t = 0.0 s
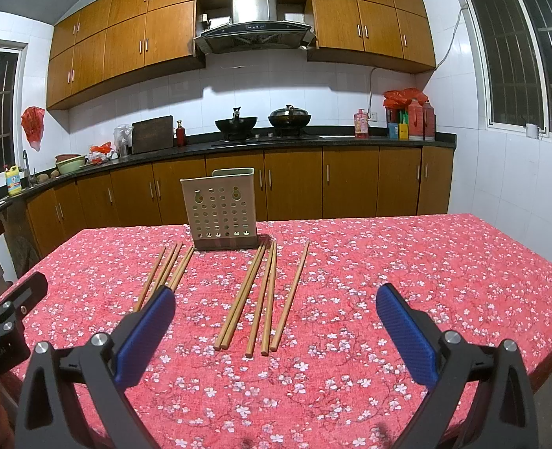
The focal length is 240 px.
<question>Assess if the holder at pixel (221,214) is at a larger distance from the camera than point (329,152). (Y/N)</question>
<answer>N</answer>
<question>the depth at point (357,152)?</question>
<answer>1.525 meters</answer>
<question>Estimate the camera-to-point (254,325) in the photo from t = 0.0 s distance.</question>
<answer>0.270 meters</answer>
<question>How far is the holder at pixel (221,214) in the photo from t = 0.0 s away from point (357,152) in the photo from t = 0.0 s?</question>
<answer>1.353 meters</answer>
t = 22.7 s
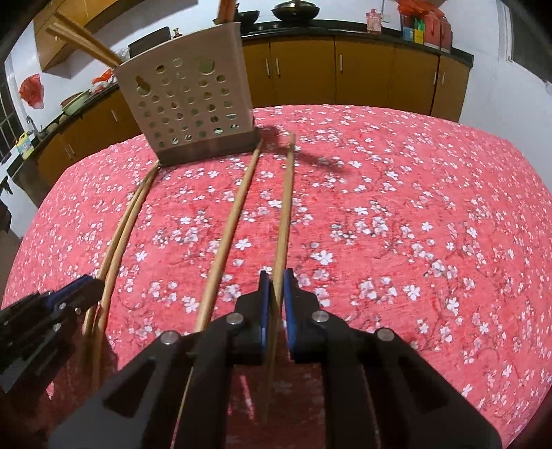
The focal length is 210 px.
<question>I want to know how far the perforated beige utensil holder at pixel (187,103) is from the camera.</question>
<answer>0.175 meters</answer>
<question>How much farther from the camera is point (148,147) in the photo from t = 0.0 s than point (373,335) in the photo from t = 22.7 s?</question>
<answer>1.793 meters</answer>
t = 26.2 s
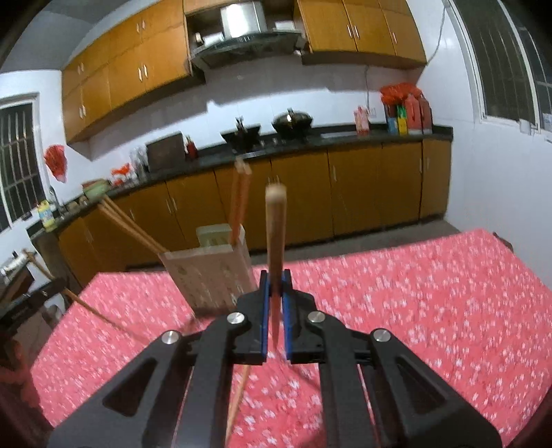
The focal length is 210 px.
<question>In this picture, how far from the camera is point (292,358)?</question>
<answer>0.067 meters</answer>
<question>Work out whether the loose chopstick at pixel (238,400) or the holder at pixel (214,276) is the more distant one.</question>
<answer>the holder</answer>
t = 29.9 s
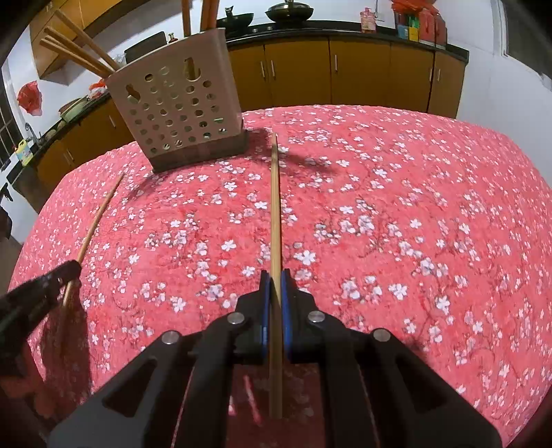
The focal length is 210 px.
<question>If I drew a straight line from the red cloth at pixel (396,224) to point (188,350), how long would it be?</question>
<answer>0.158 meters</answer>
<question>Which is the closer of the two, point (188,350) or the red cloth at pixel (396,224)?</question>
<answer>point (188,350)</answer>
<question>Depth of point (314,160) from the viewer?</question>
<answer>0.206 meters</answer>
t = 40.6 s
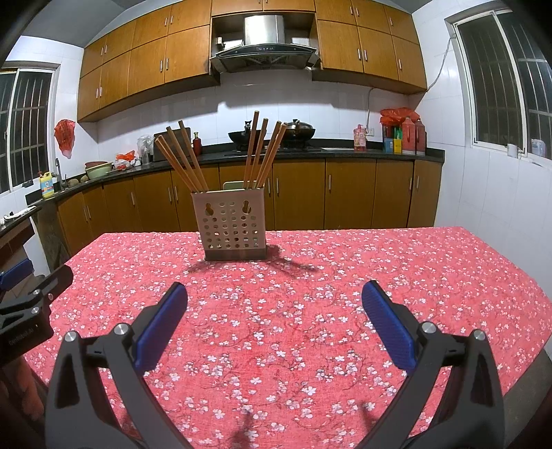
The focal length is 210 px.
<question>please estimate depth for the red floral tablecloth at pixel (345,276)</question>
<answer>0.354 meters</answer>
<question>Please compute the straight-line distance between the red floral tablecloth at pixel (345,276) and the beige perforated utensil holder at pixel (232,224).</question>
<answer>0.226 meters</answer>
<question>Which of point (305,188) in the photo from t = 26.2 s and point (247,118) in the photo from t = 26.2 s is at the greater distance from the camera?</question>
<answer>point (247,118) in the photo from t = 26.2 s</answer>
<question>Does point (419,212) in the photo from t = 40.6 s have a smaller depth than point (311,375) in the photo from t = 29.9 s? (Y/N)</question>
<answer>N</answer>
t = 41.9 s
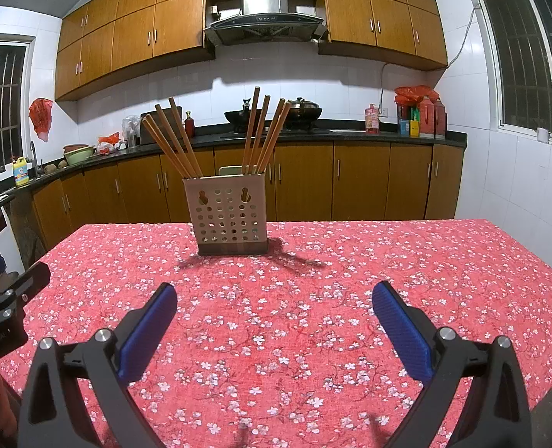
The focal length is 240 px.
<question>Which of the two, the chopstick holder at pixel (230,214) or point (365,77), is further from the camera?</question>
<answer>point (365,77)</answer>
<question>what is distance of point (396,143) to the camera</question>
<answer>1.425 meters</answer>
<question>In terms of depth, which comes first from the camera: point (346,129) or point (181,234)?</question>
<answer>point (181,234)</answer>
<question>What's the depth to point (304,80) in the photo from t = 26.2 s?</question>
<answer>1.567 meters</answer>
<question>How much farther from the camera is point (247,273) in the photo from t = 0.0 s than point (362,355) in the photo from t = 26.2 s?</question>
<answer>0.312 meters</answer>
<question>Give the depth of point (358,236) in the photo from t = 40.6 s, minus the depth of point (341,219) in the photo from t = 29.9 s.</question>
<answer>0.346 meters</answer>
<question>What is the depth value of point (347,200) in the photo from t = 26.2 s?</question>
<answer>1.463 meters</answer>
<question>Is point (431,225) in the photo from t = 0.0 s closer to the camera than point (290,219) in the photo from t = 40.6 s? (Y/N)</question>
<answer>Y</answer>
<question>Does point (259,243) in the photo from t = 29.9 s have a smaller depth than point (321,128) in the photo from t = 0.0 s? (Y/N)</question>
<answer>Y</answer>
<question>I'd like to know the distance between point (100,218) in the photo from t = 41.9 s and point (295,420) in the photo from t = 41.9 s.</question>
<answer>2.050 meters</answer>
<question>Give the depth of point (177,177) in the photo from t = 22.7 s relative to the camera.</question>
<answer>0.216 meters</answer>
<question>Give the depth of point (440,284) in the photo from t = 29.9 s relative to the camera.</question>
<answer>0.109 meters</answer>
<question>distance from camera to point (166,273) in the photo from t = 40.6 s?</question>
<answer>0.372 meters</answer>
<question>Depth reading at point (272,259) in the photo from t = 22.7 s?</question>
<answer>0.142 meters</answer>
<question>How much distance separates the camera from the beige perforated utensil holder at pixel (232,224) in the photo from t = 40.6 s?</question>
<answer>0.389 meters</answer>
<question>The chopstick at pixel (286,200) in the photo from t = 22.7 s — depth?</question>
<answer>0.173 meters</answer>
